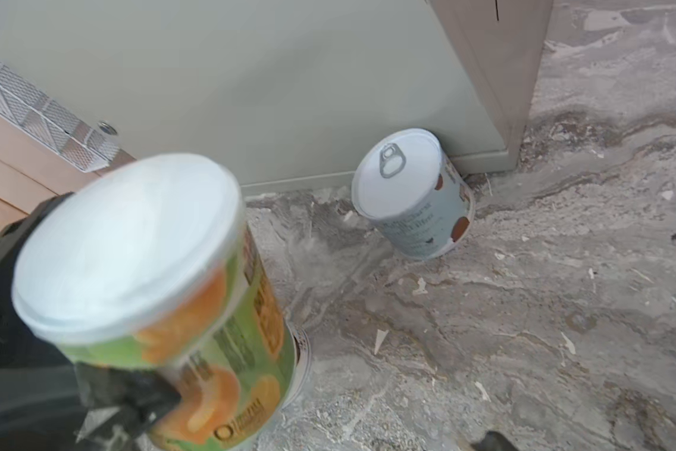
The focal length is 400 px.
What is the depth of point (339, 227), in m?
0.40
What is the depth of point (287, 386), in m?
0.15
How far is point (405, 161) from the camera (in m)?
0.30
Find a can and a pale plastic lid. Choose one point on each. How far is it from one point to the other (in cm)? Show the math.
Can: at (413, 198), depth ≈ 27.6 cm
Pale plastic lid: at (131, 243), depth ≈ 11.7 cm
Gap in the image plane ≈ 12.7 cm
Depth gap = 27.6 - 11.7 = 15.9 cm
Distance = √(gap in the image plane² + depth gap²) = √(12.7² + 15.9²) = 20.3 cm
